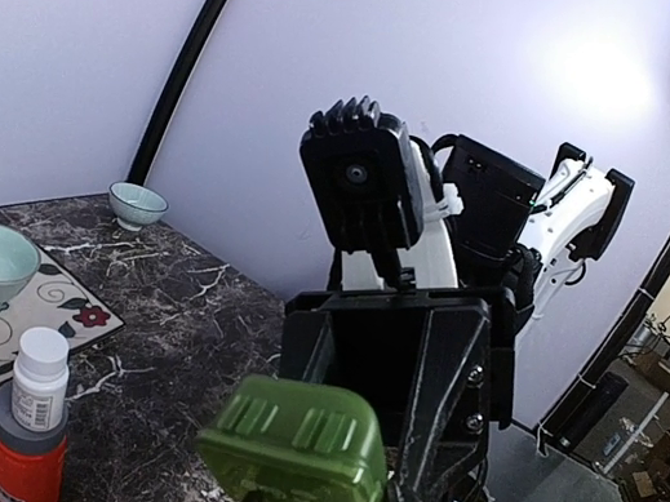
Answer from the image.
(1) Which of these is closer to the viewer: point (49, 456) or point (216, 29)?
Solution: point (49, 456)
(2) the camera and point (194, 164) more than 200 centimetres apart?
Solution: no
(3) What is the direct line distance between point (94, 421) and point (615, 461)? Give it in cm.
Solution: 97.6
